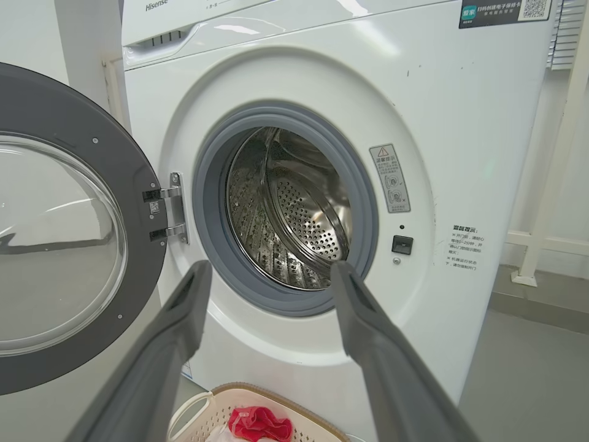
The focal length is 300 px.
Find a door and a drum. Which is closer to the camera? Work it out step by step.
Door: at (138, 154), depth ≈ 50.4 cm
Drum: at (293, 209), depth ≈ 72.3 cm
Comparison: 50.4 < 72.3
Answer: door
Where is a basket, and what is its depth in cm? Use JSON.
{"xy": [237, 399], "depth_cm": 57.5}
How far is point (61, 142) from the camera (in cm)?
42.3
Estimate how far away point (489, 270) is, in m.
0.305
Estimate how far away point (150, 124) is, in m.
0.535
